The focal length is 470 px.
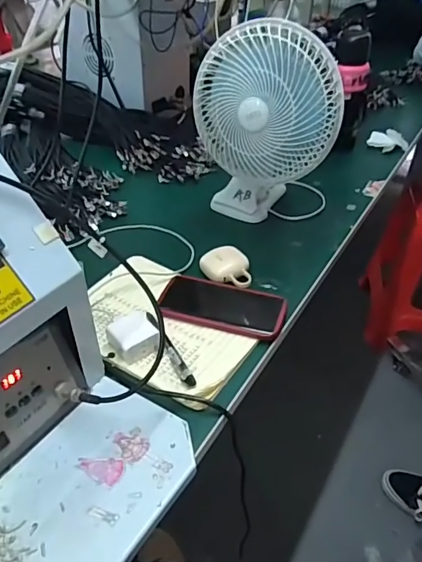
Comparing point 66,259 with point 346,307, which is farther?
point 346,307

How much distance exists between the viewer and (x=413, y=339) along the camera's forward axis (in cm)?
153.9

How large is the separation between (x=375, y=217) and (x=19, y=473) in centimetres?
150.7

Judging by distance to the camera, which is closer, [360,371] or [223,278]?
[223,278]

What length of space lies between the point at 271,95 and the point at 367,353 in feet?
4.045

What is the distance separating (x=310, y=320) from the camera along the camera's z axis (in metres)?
1.498

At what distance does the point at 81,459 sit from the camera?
0.448 metres

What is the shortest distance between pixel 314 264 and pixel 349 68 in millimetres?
484

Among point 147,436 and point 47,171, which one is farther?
point 47,171

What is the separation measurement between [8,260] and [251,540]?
41.21 inches

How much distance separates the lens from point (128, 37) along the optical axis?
1039 mm

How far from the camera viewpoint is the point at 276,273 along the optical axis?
2.306 ft

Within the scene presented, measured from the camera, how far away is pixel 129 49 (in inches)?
41.50

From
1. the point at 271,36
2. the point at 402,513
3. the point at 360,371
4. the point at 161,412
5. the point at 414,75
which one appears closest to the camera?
the point at 161,412

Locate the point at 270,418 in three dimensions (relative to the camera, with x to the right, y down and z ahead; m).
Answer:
(0.171, 0.397, 1.341)

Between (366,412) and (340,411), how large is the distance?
0.079 metres

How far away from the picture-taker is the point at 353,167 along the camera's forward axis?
3.205ft

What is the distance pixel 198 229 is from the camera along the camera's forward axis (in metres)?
0.790

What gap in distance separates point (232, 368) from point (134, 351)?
11.7cm

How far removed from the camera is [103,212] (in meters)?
0.830

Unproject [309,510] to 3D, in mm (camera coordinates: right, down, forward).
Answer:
(263, 616, 1240)

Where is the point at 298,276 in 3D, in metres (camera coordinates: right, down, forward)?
(0.128, -0.007, 0.691)

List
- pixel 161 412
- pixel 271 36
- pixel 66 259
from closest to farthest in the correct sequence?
pixel 66 259, pixel 161 412, pixel 271 36
